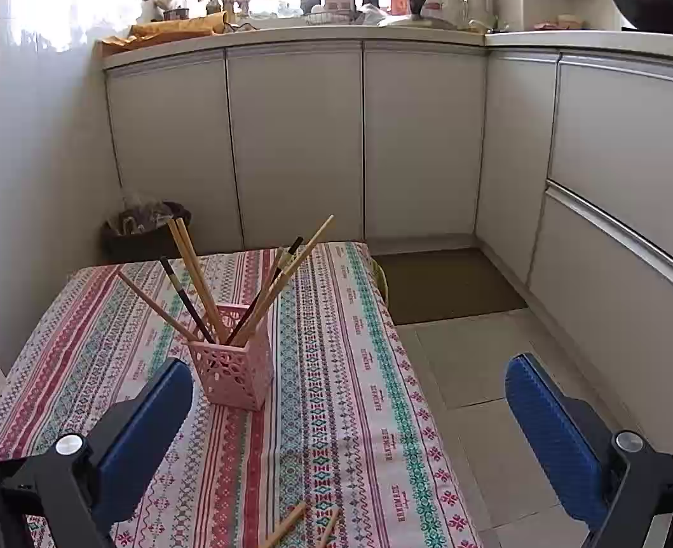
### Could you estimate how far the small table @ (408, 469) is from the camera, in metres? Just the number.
0.345

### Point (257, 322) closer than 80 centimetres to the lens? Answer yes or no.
yes

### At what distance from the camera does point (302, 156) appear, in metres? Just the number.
1.139

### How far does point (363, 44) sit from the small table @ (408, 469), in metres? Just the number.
1.060

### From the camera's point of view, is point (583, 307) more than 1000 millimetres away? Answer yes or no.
no

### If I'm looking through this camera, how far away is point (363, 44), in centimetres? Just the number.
98.5

